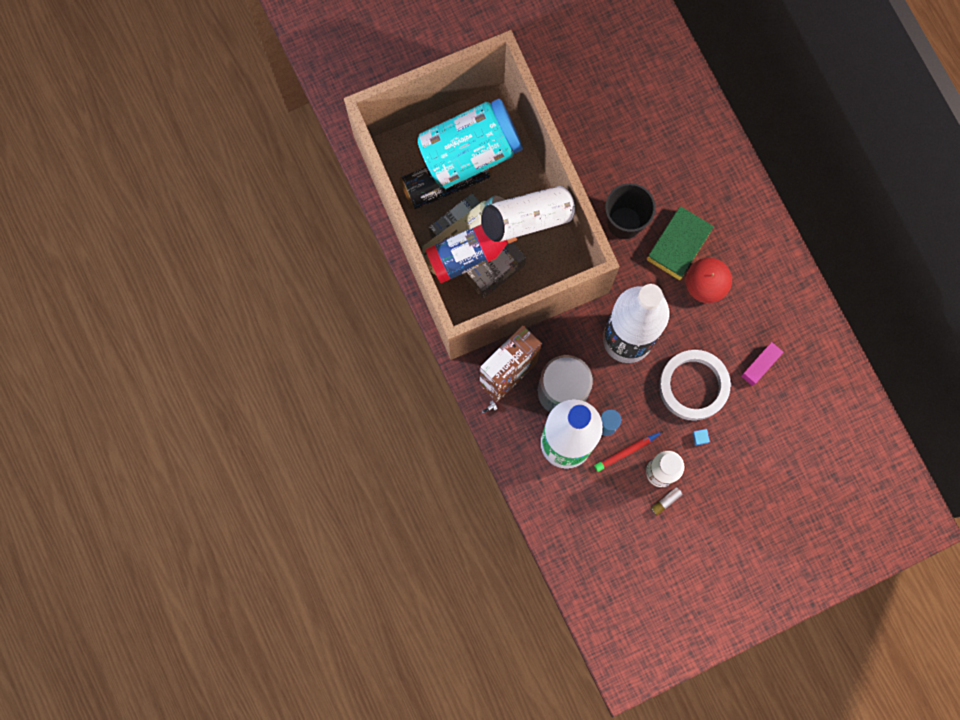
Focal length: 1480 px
- Length of the straight line joining the battery at column 666, row 501 and the sponge at column 680, row 243? Report lengths in m. Round it. Just the number.
= 0.4
- I'd like to know which is nearer the camera: the can at column 527, row 213 or the spot at pixel column 953, row 506.
= can at column 527, row 213
- Who's farther from the camera here, the sponge at column 680, row 243 or the spot at pixel column 18, row 20?
= spot at pixel column 18, row 20
- please estimate depth for the bottle at column 464, row 253
Report lengths in m. Round it. Just the number.
= 2.1
- Estimate depth: the spot at pixel column 611, row 431. Report lengths in m. Round it. Just the number.
= 2.1
- What's the 3D distance the can at column 527, row 213 to the bottle at column 464, row 253? Report lengths in m. Round it. Just the number.
= 0.1
